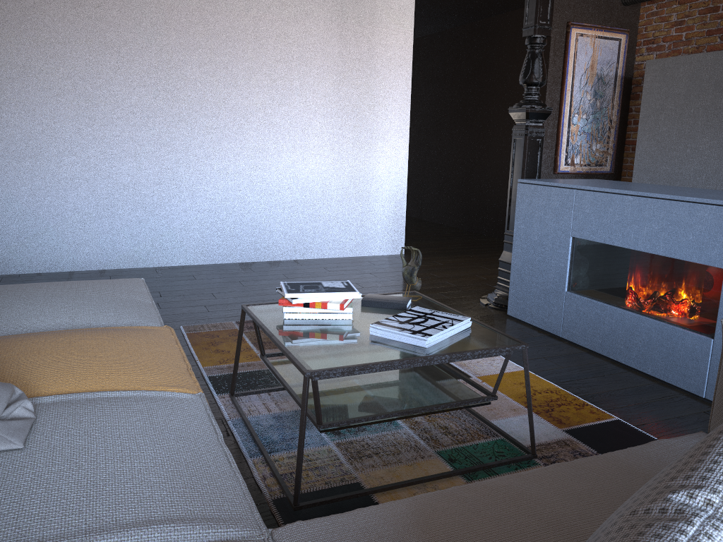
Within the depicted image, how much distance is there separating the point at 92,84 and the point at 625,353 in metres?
4.01

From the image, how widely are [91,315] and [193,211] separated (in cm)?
284

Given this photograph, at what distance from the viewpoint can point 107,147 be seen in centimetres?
471

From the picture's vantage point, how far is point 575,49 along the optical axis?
20.2ft

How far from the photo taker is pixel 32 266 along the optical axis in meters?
4.67

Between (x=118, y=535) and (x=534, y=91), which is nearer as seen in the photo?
(x=118, y=535)

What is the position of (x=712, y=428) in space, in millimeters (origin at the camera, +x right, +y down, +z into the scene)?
(848, 371, 1511)

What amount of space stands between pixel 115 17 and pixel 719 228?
4.17 meters

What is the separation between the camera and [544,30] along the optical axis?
3.77m

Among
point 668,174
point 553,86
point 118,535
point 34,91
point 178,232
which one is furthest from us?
point 553,86

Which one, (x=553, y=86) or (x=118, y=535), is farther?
(x=553, y=86)

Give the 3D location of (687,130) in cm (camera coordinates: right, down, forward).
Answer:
(272, -120, 523)

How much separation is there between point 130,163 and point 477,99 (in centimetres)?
414

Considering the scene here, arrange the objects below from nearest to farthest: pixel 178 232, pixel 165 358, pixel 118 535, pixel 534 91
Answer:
pixel 118 535 < pixel 165 358 < pixel 534 91 < pixel 178 232

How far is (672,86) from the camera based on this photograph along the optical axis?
5.33 m

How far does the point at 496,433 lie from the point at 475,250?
13.5 ft

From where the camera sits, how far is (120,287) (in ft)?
9.07

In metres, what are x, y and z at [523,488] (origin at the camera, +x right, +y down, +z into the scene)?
(0.31, 0.41, 1.22)

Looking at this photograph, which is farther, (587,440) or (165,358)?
(587,440)

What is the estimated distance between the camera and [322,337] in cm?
203

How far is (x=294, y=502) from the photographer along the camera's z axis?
174 cm

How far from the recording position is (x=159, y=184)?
491 cm

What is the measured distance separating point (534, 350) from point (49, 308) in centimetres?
226
